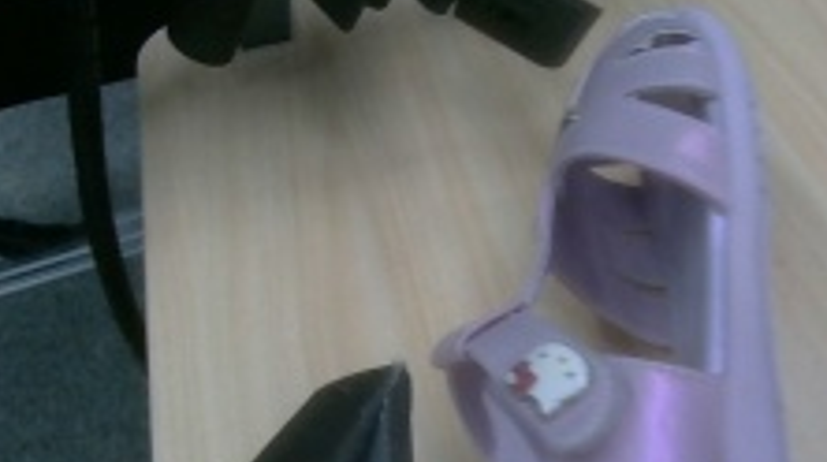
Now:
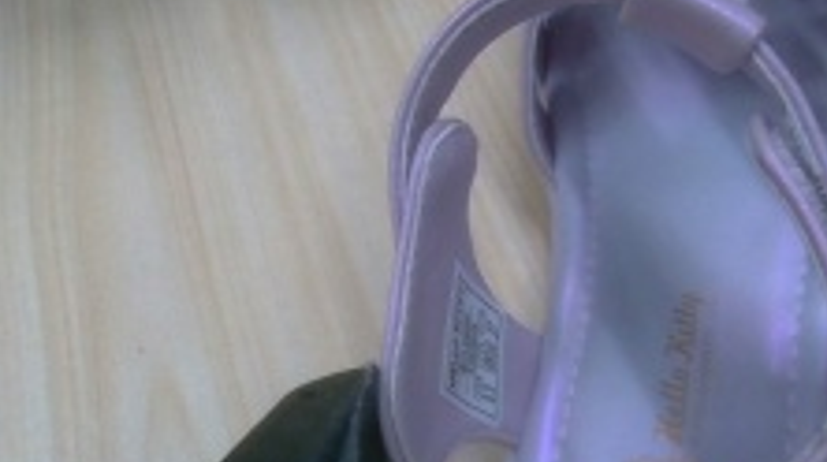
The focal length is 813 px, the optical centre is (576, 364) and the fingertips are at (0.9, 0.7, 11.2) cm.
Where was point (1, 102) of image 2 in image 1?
[275, 244]
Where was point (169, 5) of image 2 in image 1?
[400, 176]
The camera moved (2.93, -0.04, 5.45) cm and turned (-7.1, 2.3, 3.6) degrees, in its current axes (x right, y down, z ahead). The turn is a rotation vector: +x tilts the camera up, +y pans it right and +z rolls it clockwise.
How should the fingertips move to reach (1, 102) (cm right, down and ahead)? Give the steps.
Same point in image 1: (275, 244)
Lens distortion: small
With the camera's turn undone = (275, 244) rotated by (7.1, -2.3, -3.6) degrees = (219, 157)
Parallax in x = 219 - 1 = 218 px
Pixels from centre = 219 - 576 = -357 px
Depth = (focal length * move right - pixels from centre * move ahead) / parallax = (813 * 2.93 - (-357) * 5.45) / 218 = (2382.09 - (-1945.65)) / 218 = 4327.74 / 218 = 19.9 cm
Right of the camera ~ -14.2 cm
Down from the camera ~ -6.5 cm
From the fingertips = (right, down, depth) - fingertips = (-14.2, -6.5, 19.9) - (0.9, 0.7, 11.2) = (-15.1, -7.2, 8.7) cm
Would closing now pinch that exact spot? no
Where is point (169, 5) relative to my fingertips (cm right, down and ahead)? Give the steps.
Same point in image 1: (400, 176)
Lens distortion: small
With the camera's turn undone = (400, 176) rotated by (7.1, -2.3, -3.6) degrees = (343, 77)
Parallax in x = 343 - 169 = 174 px
Pixels from centre = 343 - 576 = -233 px
Depth = (focal length * move right - pixels from centre * move ahead) / parallax = (813 * 2.93 - (-233) * 5.45) / 174 = (2382.09 - (-1269.85)) / 174 = 3651.94 / 174 = 21.0 cm
Right of the camera ~ -10.6 cm
Down from the camera ~ -9.4 cm
From the fingertips = (right, down, depth) - fingertips = (-10.6, -9.4, 21.0) - (0.9, 0.7, 11.2) = (-11.5, -10.1, 9.8) cm
Would closing now pinch that exact spot? no
